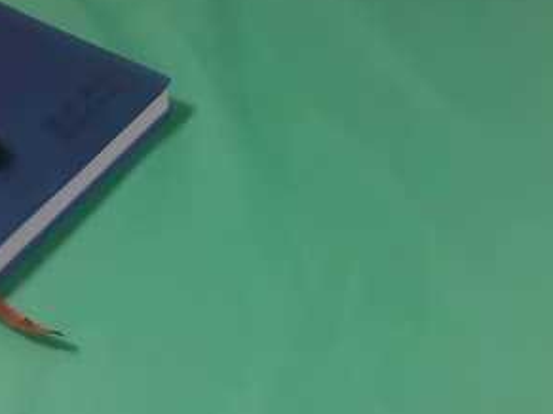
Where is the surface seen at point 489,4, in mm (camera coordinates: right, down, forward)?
(107, -102, 595)

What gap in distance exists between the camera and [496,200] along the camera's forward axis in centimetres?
50.1

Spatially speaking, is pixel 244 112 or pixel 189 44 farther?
pixel 189 44

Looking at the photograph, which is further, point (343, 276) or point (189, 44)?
point (189, 44)

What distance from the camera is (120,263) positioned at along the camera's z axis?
471mm

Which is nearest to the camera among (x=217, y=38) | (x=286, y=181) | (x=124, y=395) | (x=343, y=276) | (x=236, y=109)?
(x=124, y=395)

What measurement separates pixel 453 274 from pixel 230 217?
0.312ft

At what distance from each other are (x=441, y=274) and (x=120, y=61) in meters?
0.178

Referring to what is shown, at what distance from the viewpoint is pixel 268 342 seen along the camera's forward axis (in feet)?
1.462

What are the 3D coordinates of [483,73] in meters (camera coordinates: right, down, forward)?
(0.098, -0.064, 0.558)

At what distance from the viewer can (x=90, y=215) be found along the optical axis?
0.489 m

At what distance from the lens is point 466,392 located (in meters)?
0.433

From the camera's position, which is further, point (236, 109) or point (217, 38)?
point (217, 38)

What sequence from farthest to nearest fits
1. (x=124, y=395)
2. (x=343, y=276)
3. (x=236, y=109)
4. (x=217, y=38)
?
(x=217, y=38), (x=236, y=109), (x=343, y=276), (x=124, y=395)

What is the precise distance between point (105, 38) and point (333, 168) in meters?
0.142

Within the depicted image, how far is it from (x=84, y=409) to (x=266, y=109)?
17.9cm

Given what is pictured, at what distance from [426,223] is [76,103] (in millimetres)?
162

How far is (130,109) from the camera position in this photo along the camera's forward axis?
510 millimetres

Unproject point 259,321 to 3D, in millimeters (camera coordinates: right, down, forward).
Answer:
(-7, 45, 453)

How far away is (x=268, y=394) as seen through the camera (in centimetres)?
43.0

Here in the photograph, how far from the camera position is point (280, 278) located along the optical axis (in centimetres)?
46.8

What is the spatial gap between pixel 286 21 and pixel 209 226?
0.473ft

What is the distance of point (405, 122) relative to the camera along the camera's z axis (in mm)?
534
